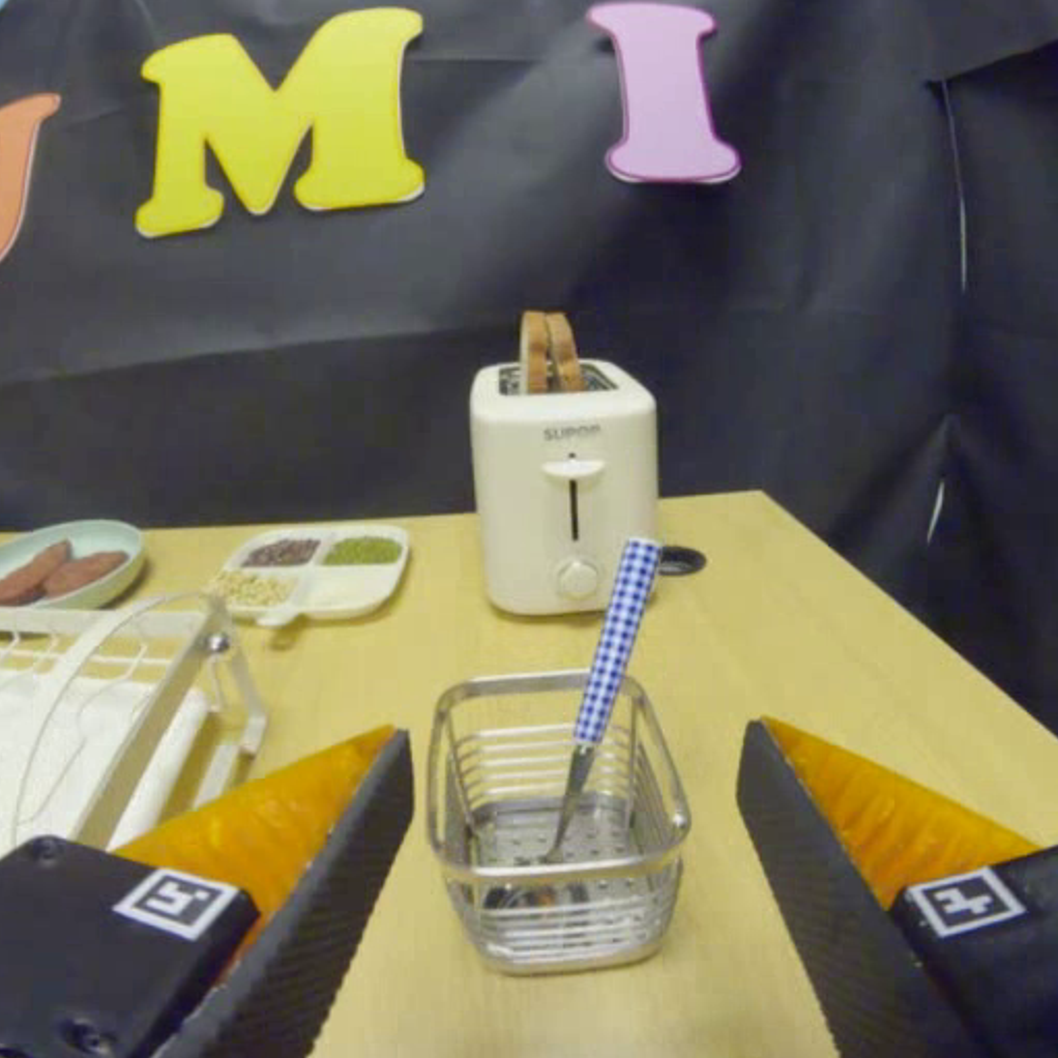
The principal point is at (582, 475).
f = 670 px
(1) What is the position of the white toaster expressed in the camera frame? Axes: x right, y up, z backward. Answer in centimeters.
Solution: [-1.5, 3.0, -41.4]
